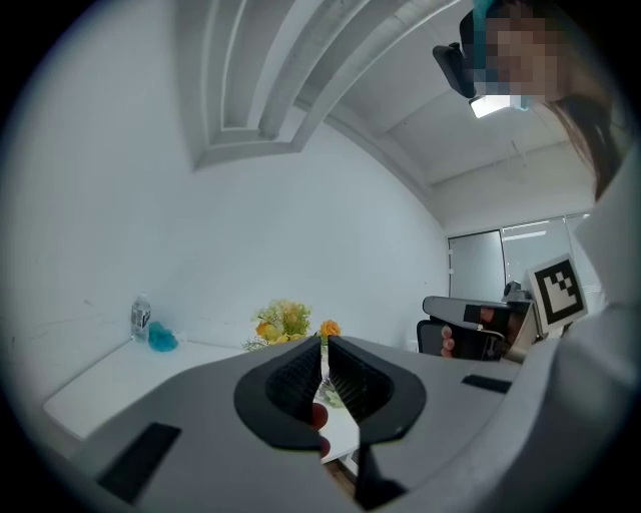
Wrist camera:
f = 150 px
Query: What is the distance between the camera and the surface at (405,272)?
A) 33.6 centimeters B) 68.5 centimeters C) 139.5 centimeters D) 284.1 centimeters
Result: C
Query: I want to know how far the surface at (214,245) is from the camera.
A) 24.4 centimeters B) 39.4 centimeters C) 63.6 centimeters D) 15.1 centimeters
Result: C
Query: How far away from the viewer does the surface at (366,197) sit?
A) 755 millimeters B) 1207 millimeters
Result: B
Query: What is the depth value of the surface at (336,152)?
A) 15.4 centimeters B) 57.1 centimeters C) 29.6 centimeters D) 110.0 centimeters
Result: D
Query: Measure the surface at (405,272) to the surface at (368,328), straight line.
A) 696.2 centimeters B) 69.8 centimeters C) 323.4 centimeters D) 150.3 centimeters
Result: B
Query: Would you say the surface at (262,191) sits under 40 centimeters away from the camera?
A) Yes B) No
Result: B
